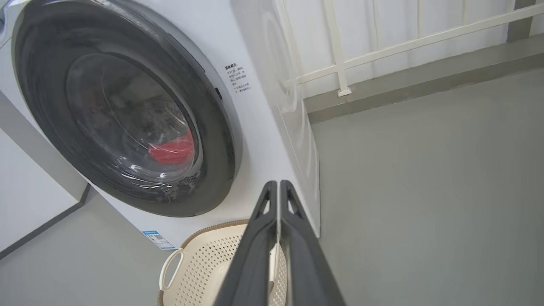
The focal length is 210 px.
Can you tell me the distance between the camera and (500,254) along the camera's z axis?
0.429 meters

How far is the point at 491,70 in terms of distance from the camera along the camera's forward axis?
3.044 ft

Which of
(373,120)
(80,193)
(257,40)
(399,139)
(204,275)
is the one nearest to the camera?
(257,40)

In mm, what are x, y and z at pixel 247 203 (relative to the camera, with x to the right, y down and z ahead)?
(-64, 88, 551)

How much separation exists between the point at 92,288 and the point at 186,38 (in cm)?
103.6

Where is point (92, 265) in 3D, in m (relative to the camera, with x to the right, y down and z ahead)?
(-0.843, 0.444, 0.935)

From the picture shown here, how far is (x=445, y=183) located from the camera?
0.623 m

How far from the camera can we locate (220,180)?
438 millimetres

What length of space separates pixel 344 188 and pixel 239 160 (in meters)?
0.471

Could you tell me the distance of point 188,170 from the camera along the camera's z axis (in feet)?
1.629

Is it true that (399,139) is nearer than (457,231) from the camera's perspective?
No

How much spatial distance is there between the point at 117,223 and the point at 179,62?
1214 mm

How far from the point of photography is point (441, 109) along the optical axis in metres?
0.920

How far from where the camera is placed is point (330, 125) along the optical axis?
1.174 metres

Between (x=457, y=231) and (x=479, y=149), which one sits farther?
(x=479, y=149)

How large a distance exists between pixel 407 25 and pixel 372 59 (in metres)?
0.221

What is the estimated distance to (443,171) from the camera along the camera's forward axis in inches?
25.92

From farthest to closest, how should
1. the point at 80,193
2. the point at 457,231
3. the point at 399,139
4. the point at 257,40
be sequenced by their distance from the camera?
the point at 80,193 → the point at 399,139 → the point at 457,231 → the point at 257,40

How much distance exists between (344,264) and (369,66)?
1.209 metres

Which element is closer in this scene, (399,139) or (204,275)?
(204,275)

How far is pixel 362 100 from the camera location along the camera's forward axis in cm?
112.6

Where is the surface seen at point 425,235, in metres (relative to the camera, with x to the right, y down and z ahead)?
(0.400, 0.168, 0.529)

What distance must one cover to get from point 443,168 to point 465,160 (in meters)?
0.078
